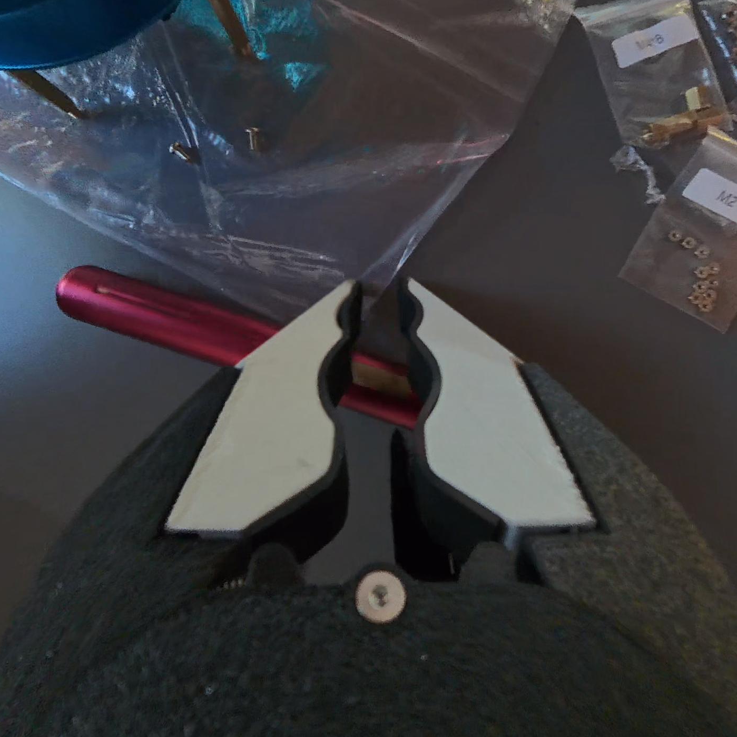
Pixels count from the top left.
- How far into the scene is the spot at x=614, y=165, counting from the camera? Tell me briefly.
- Approximately 14.2 centimetres.
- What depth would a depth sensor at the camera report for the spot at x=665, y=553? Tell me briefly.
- Close to 6.1 centimetres.
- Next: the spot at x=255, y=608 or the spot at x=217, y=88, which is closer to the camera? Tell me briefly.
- It's the spot at x=255, y=608.
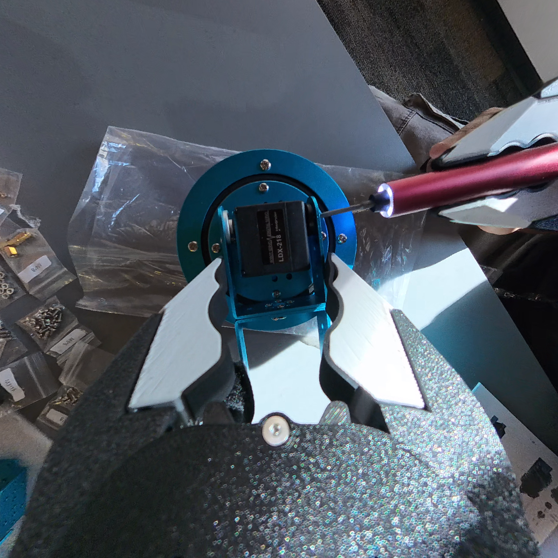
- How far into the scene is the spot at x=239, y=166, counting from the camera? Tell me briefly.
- Approximately 15.0 centimetres.
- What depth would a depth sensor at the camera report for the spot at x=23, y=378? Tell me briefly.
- Close to 21.0 centimetres.
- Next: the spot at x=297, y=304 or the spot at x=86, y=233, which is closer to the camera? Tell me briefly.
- It's the spot at x=297, y=304.
